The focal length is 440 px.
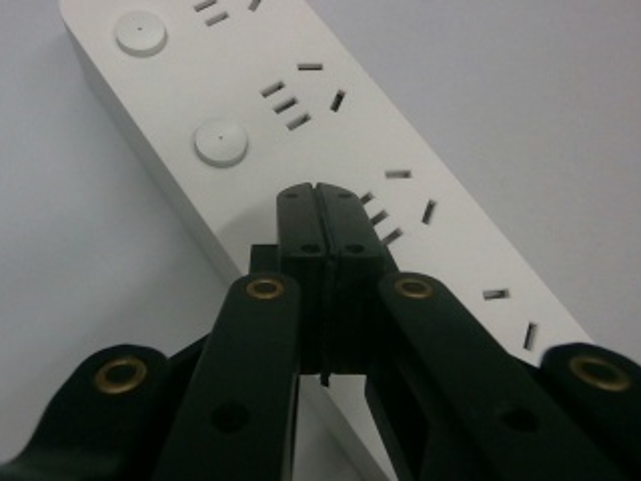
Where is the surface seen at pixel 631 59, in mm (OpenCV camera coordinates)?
(137, -80, 204)

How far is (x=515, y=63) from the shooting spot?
7.52 inches

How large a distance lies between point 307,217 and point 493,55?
14.4cm

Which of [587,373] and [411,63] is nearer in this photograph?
[587,373]

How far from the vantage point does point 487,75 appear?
0.186m

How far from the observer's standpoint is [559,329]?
0.405 feet

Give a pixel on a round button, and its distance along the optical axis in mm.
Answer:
[221, 141], 119 mm

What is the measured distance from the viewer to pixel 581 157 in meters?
0.182

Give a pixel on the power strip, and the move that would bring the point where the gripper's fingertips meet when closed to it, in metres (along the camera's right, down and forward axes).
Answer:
(279,111), offset (-0.012, -0.040, 0.016)

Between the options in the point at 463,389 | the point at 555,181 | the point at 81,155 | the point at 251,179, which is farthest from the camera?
the point at 555,181

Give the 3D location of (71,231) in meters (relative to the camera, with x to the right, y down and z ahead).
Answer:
(-0.081, -0.003, 0.134)

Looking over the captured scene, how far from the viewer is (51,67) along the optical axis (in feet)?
0.492

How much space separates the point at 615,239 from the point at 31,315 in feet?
0.676

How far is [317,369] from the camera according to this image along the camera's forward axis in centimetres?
8.6

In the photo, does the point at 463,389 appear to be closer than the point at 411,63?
Yes

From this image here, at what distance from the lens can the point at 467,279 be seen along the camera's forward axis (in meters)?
0.123

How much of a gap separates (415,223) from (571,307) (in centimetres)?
7.7

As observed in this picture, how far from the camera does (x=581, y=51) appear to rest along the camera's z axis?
0.200 m
